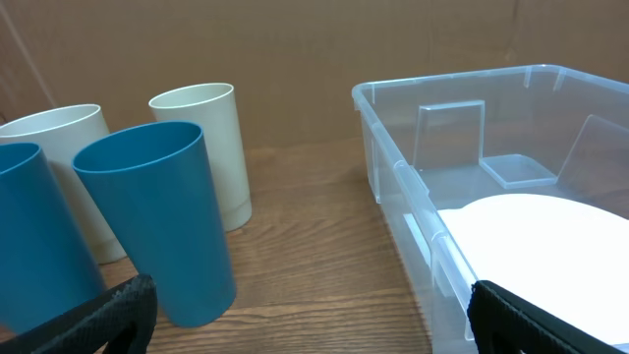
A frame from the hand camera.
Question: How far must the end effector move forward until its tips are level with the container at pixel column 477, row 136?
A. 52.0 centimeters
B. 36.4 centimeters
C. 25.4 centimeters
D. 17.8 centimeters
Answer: B. 36.4 centimeters

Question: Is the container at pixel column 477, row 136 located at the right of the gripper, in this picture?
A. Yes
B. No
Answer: A. Yes

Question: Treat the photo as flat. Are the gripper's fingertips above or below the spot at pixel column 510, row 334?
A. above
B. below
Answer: A. above

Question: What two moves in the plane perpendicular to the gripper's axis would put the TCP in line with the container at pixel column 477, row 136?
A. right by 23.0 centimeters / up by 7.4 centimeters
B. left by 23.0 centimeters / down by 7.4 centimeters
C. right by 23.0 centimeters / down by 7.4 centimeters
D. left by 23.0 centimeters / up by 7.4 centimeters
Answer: C. right by 23.0 centimeters / down by 7.4 centimeters

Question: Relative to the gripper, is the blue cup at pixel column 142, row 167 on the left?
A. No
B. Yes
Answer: B. Yes

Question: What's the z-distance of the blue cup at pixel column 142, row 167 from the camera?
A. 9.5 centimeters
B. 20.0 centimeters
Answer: B. 20.0 centimeters

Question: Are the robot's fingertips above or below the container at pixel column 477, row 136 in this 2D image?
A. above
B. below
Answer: B. below

